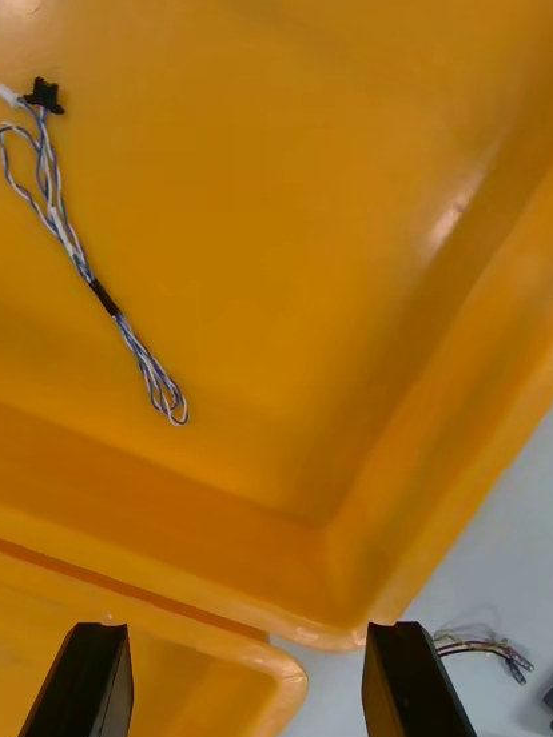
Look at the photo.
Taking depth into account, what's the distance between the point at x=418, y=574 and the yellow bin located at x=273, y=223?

165 mm

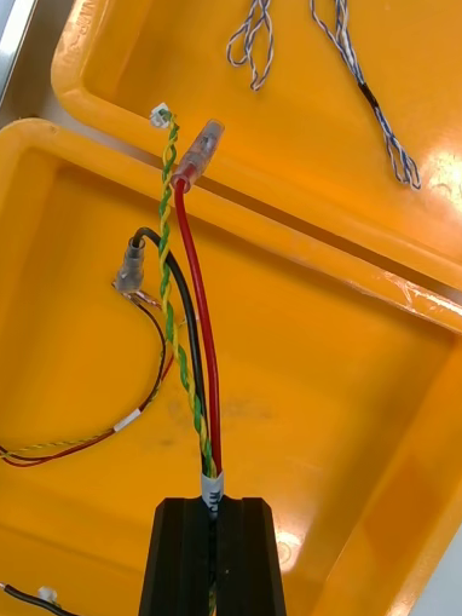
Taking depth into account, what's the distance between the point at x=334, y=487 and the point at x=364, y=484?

24 mm

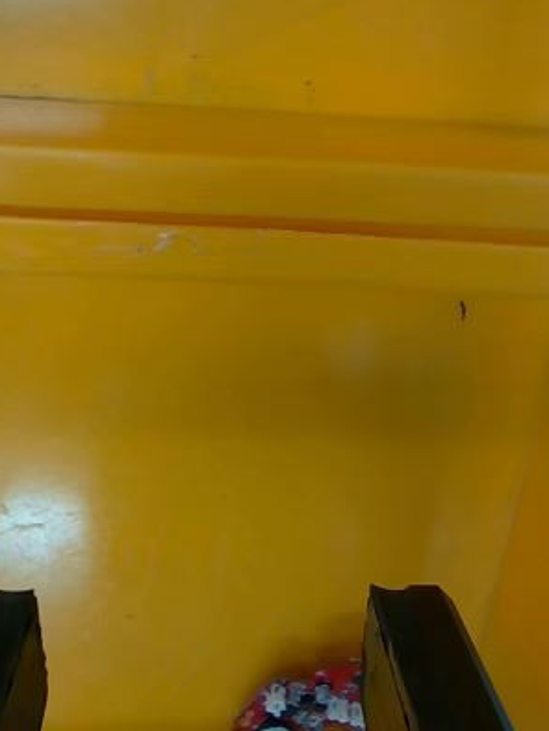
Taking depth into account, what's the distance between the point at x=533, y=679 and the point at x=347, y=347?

154 mm

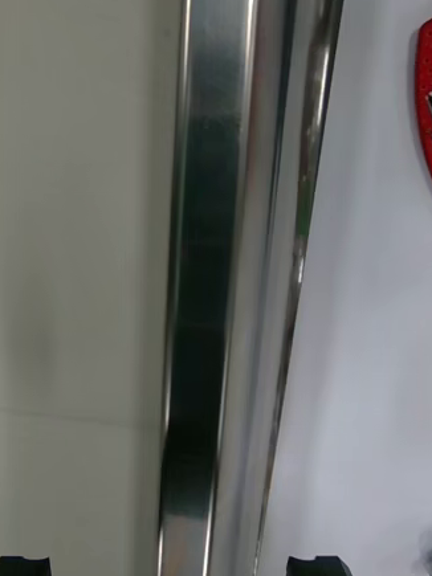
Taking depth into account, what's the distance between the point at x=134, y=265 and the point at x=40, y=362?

34 mm

